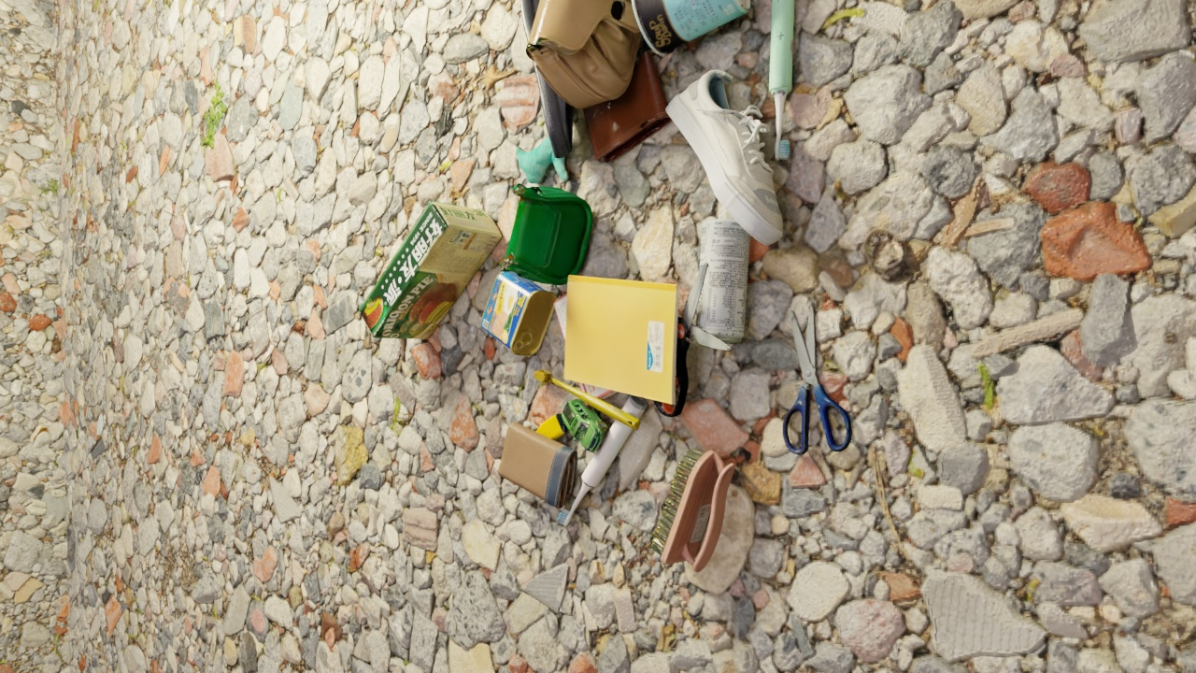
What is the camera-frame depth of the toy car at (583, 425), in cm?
116.0
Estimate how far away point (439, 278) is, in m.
1.296
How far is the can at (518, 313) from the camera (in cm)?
124.4
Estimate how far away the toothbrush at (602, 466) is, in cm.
115.6
